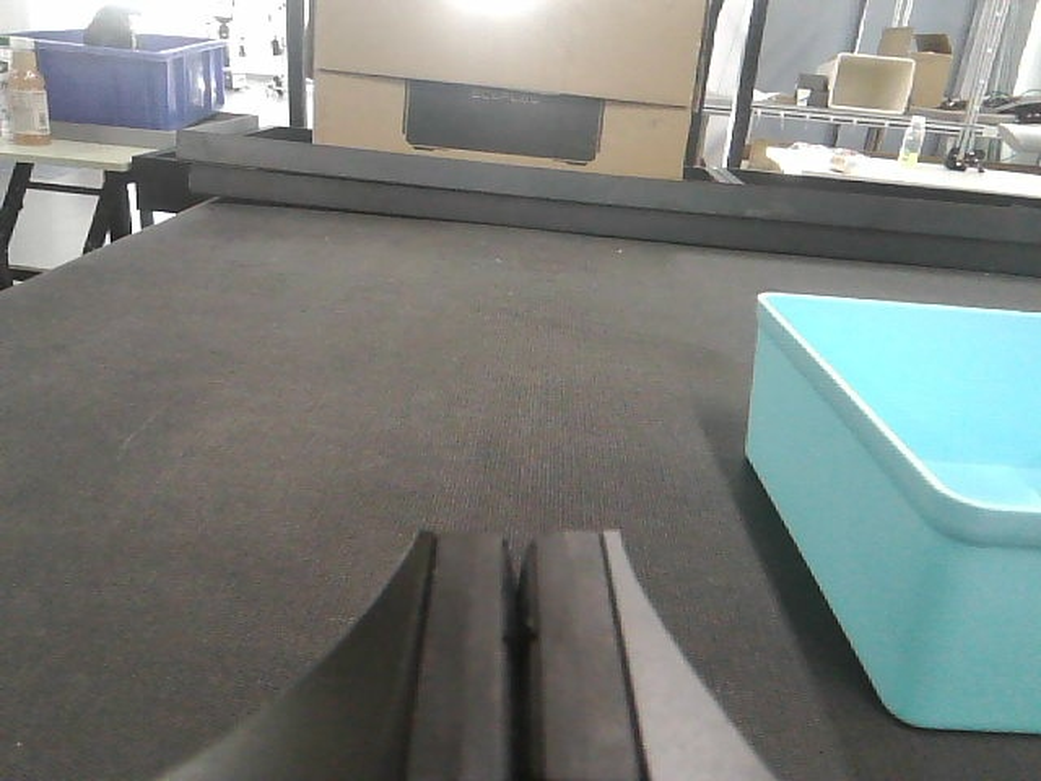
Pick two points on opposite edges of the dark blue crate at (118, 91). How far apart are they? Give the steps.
Physical size ≈ 14.4 cm
Endpoints: (116, 126), (121, 48)
Apparent size = √((121 - 116)² + (126 - 48)²) = 78 px
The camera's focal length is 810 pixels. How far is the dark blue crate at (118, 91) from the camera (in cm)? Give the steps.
Distance = focal length · physical size / apparent size = 810 · 14.4 / 78 = 149.5 cm
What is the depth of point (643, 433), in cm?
50.8
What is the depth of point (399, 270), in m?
0.796
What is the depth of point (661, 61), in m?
0.946
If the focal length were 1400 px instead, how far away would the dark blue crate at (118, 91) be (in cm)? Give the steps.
Distance = focal length · physical size / apparent size = 1400 · 14.4 / 78 = 258.5 cm
